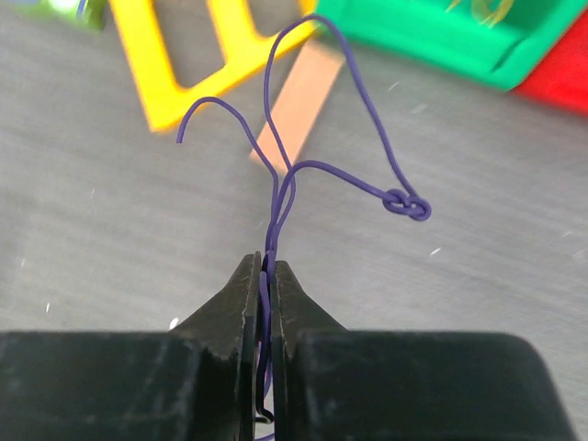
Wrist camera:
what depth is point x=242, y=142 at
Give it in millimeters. That's 246 mm.
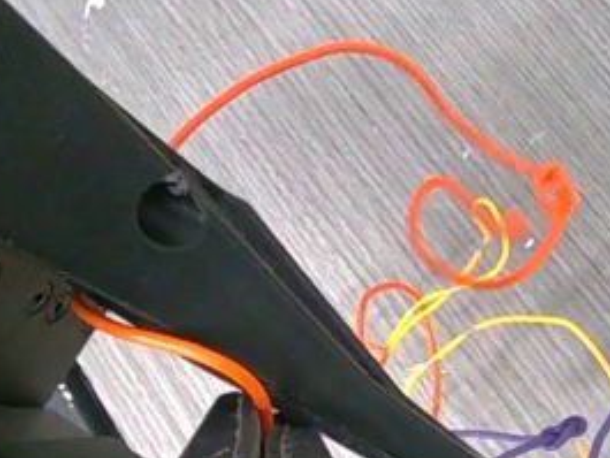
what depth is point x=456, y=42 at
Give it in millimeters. That's 318 mm.
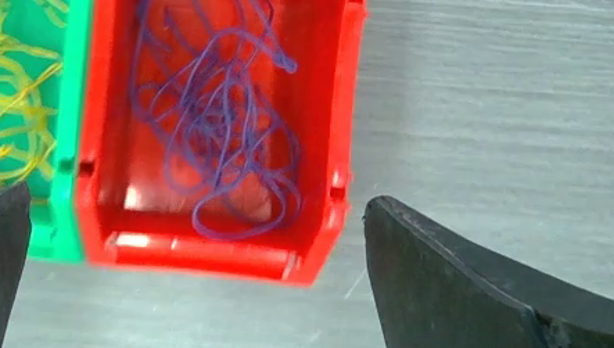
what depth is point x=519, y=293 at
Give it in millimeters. That's 92 mm.
